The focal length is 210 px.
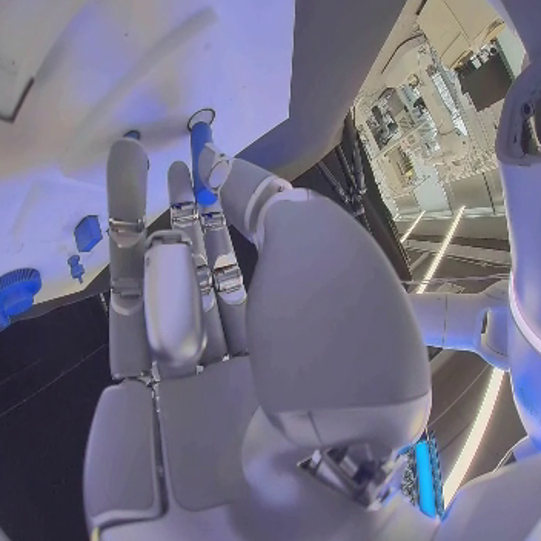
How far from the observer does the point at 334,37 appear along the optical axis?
0.408ft

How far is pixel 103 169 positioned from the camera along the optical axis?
10.3 cm

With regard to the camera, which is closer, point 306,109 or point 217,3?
point 217,3

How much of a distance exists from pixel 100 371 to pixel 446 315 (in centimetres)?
106.7

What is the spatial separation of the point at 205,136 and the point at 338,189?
59.8cm

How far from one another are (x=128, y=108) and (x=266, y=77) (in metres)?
0.10

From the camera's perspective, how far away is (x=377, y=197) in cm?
136.7

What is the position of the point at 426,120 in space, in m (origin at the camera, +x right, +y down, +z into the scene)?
(2.471, -1.760, 2.323)

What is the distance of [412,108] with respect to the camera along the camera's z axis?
7.936 feet

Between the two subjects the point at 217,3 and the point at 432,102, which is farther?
the point at 432,102

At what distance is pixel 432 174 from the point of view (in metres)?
2.82

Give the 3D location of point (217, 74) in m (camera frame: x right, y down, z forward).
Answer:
(-0.033, -0.096, 0.101)

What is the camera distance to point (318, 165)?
0.63m

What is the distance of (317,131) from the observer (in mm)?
339

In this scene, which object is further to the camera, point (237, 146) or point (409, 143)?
point (409, 143)

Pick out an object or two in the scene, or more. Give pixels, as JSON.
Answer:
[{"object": "blue peg", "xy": [199, 157]}]

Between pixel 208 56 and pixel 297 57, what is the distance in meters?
0.08

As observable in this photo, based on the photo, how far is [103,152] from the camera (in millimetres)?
91
